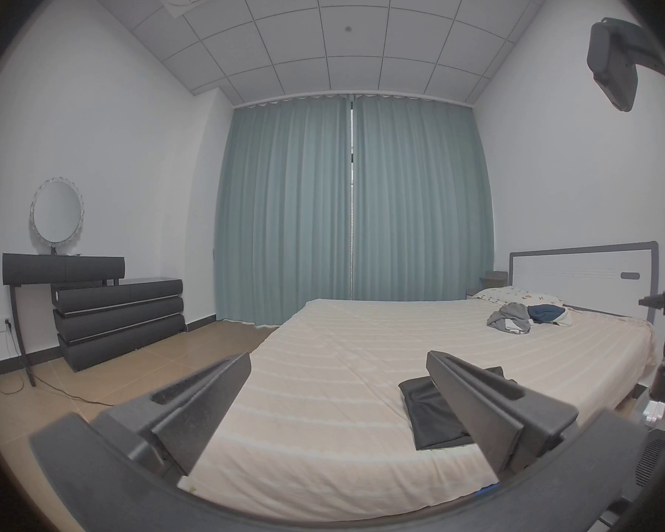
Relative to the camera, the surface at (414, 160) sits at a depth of 1.903 metres.
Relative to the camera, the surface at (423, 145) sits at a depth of 1.891 metres.
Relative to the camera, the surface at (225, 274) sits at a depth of 2.125 metres.
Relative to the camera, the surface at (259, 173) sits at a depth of 2.074 metres.
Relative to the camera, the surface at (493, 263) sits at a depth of 1.862 metres.
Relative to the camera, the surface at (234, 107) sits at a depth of 2.068 metres.
